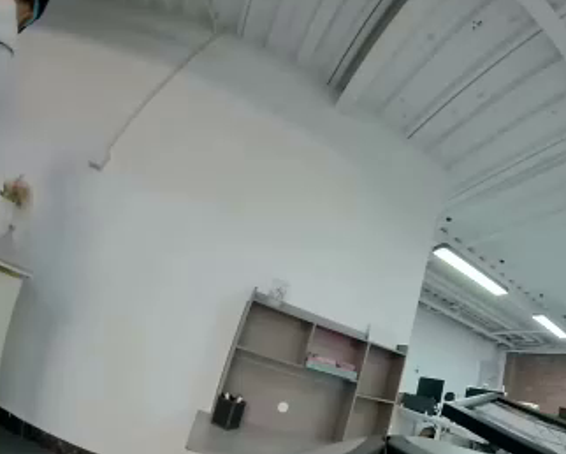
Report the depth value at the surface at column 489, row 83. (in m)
Roughly 0.326 m from the viewpoint.
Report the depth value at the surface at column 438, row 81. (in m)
Roughly 0.339 m from the viewpoint.
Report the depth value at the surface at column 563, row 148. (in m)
Roughly 0.358 m from the viewpoint.
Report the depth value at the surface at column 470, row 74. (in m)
Roughly 0.312 m from the viewpoint.
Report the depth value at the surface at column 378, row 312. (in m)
Roughly 0.329 m from the viewpoint.
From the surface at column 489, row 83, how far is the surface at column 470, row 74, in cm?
5.1 cm or so.
